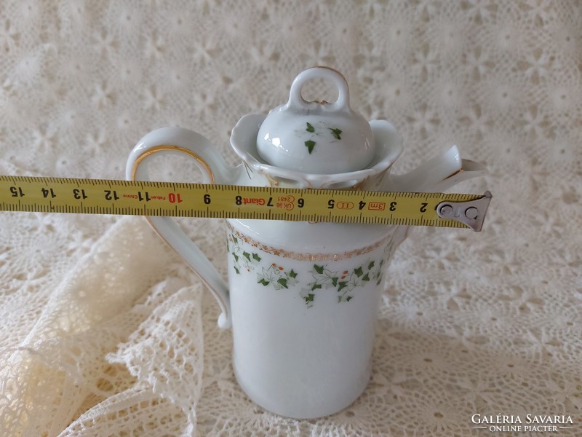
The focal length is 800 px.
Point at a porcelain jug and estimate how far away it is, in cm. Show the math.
Pixel: (301, 262)
Endpoints: (295, 416), (307, 70)
Span in the image = √((307 - 295)² + (416 - 70)²) = 346 px
Real span ≈ 12.3 cm
Depth = focal length · real span / span in the image = 800 · 12.3 / 346 = 28.4 cm
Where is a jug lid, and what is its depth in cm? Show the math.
Pixel: (316, 130)
Endpoints: (260, 129), (373, 136)
Span in the image = √((373 - 260)² + (136 - 129)²) = 113 px
Real span ≈ 3.8 cm
Depth = focal length · real span / span in the image = 800 · 3.8 / 113 = 26.9 cm
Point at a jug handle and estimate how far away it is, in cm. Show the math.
Pixel: (167, 223)
Endpoints: (164, 127), (221, 327)
Span in the image = √((221 - 164)² + (327 - 127)²) = 208 px
Real span ≈ 7.3 cm
Depth = focal length · real span / span in the image = 800 · 7.3 / 208 = 28.1 cm
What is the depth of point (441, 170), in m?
0.286
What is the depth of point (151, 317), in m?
0.353
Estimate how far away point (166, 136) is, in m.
0.275
